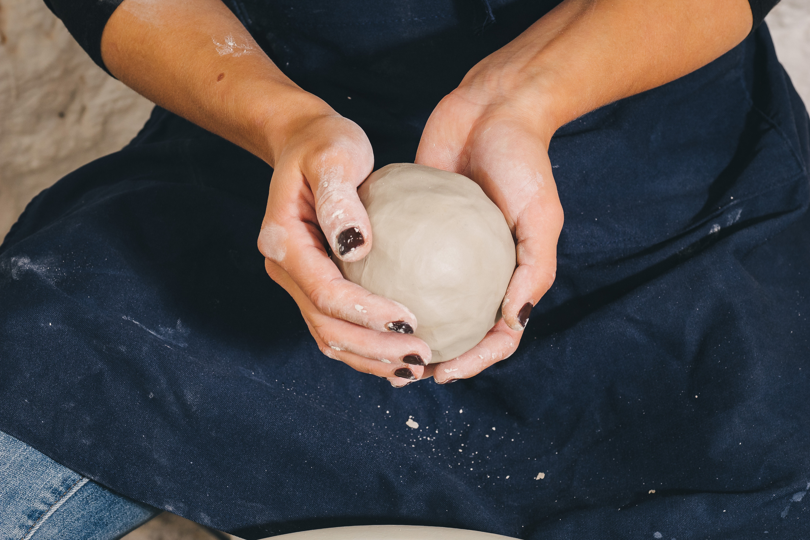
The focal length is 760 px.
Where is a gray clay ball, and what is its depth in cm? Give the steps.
Pixel: (436, 252)
Edges: (394, 163), (476, 343)
Size in the image = √((476 − 394)² + (343 − 163)²) = 198 px
True size ≈ 10.8 cm
Distance = focal length × true size ÷ size in the image = 760 × 10.8 ÷ 198 = 41.5 cm
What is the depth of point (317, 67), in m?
0.551
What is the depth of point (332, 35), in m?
0.527
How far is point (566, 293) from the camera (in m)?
0.517
